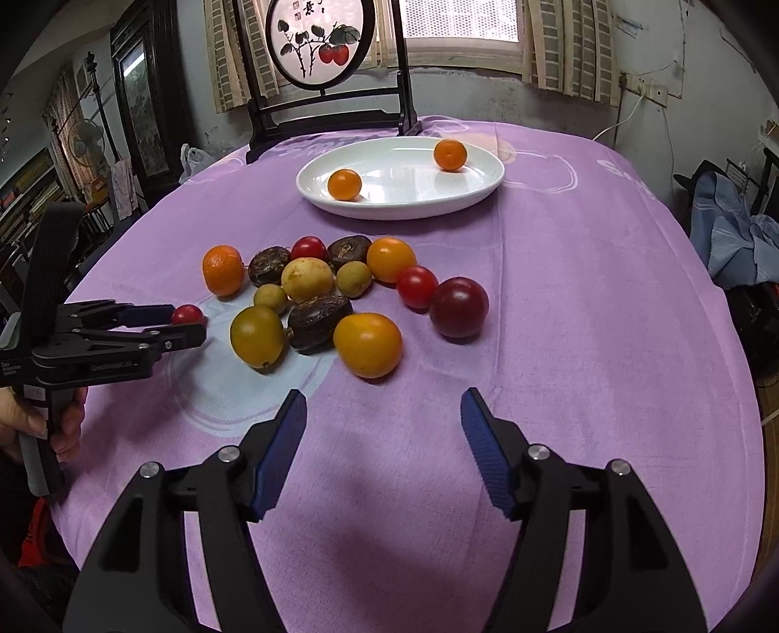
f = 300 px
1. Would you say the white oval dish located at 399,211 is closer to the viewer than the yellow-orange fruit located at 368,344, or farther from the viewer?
Farther
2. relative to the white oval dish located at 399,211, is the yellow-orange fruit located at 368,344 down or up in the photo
Down
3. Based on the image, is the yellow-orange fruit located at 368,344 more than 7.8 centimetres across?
No
